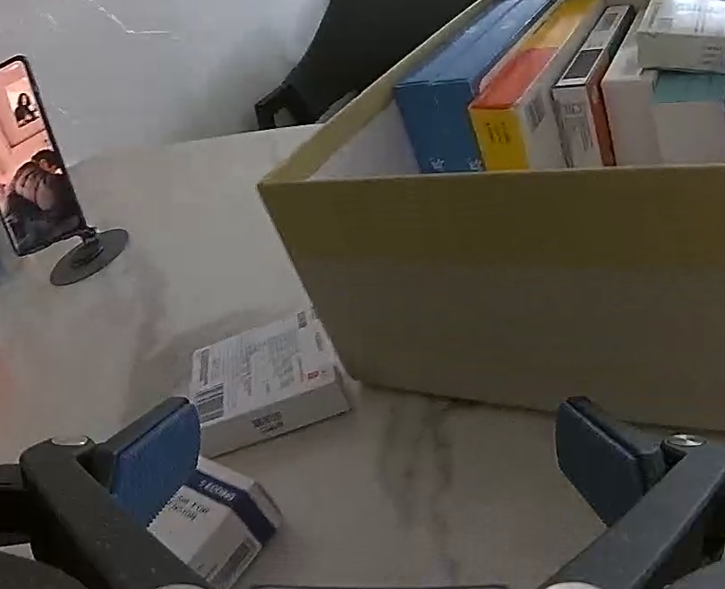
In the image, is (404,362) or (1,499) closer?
(1,499)

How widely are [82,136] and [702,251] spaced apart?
925mm

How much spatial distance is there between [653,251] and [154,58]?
99.3 centimetres

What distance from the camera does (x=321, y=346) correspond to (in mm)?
335

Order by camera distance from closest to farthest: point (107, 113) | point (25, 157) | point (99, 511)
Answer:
point (99, 511)
point (25, 157)
point (107, 113)

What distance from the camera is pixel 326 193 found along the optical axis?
0.26 meters

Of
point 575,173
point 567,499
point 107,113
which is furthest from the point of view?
point 107,113

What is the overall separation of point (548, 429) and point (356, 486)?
0.08 meters

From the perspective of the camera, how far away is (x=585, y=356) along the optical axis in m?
0.24

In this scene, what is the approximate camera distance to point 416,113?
13.70 inches

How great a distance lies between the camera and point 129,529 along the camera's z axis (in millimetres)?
71

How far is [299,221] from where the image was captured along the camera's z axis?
10.85 inches

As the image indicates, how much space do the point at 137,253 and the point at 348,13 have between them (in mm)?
845

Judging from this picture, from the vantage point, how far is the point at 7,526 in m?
0.09

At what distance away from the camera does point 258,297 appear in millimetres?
434

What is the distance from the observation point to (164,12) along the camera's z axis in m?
1.01

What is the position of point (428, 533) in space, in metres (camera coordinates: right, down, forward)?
(0.025, 0.093, 0.249)

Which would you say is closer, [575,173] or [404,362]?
[575,173]

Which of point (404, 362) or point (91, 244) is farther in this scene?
point (91, 244)

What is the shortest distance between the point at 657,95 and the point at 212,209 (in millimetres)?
397

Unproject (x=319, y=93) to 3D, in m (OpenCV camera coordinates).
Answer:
(-0.086, -0.390, 1.267)

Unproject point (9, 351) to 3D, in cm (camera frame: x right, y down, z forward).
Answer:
(-28.8, 5.0, 49.5)

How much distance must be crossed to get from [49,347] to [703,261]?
45.5cm
